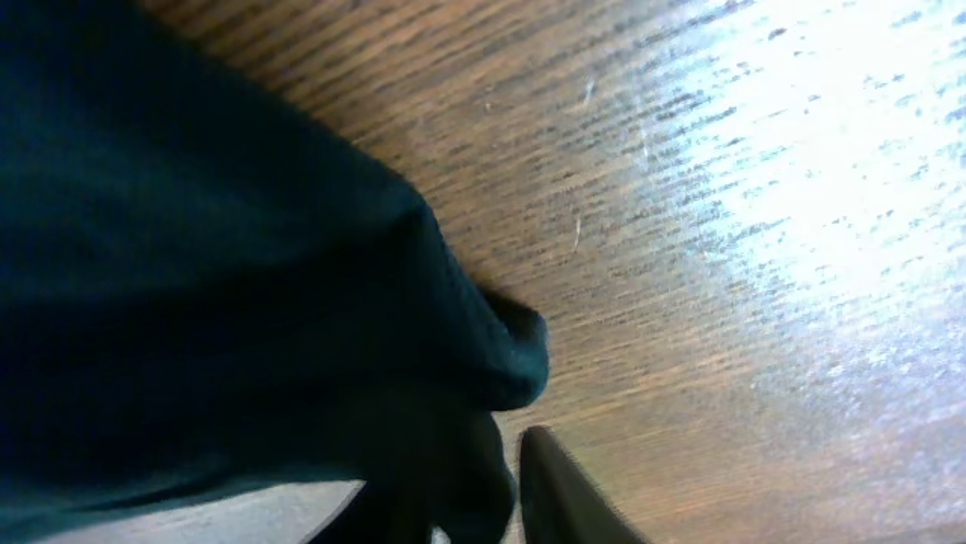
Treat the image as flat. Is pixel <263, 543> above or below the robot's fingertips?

Below.

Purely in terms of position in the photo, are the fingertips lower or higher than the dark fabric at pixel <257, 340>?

Lower.

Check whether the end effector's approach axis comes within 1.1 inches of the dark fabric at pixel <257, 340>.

No.

